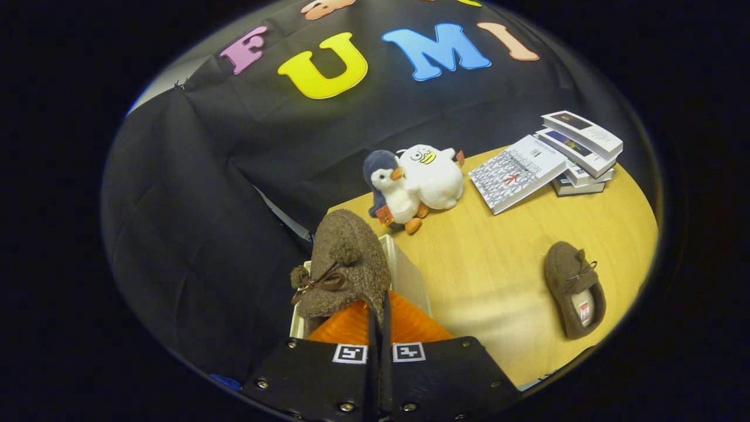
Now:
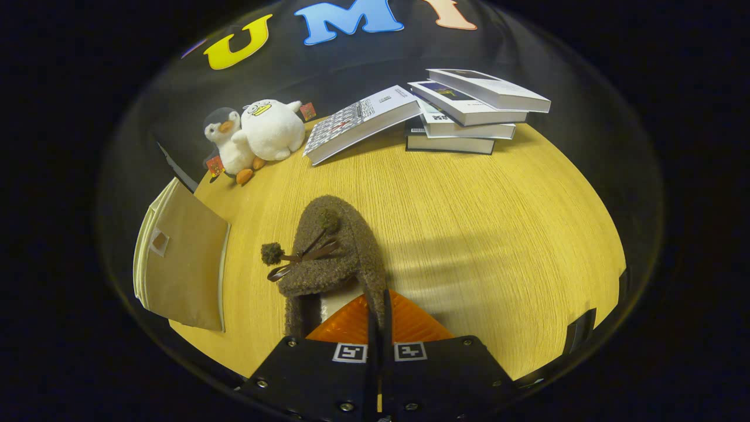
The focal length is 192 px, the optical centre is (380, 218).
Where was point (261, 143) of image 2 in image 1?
[437, 193]
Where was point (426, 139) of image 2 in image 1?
[573, 188]
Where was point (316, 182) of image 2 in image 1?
[506, 228]
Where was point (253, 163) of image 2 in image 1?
[419, 211]
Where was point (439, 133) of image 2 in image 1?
[580, 183]
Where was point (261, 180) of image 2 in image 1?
[437, 229]
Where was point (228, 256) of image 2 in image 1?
[435, 305]
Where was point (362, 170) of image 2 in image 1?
[537, 216]
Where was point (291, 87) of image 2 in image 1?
[416, 127]
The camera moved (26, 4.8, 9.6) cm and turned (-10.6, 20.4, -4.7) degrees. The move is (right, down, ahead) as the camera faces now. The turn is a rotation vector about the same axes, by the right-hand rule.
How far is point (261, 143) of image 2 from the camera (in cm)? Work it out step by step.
Same point in image 1: (437, 193)
Lens distortion: too large to triangulate
Estimated depth ≈ 35.1 cm
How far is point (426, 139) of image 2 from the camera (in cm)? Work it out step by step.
Same point in image 1: (573, 188)
Lens distortion: too large to triangulate
Estimated depth ≈ 30.1 cm
